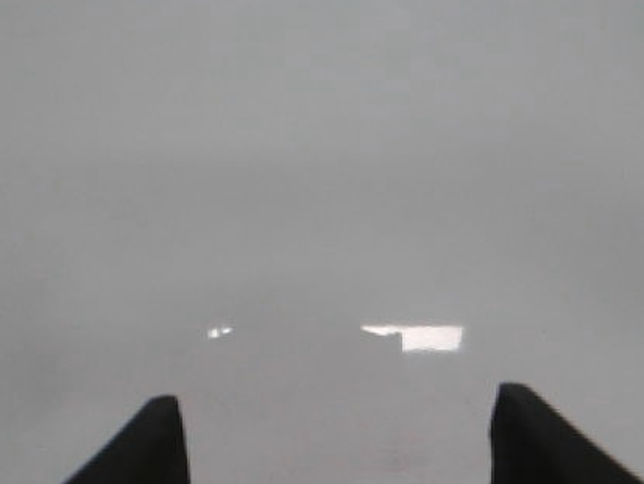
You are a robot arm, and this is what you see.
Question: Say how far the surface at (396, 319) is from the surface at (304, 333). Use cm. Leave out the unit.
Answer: 3.9

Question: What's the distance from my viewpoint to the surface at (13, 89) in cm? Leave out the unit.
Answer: 31.4

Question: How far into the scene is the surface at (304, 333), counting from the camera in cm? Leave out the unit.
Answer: 31.5

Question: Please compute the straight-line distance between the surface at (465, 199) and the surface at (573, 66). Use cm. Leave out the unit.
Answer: 7.3

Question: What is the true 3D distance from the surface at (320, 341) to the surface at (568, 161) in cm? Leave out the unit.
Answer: 12.9

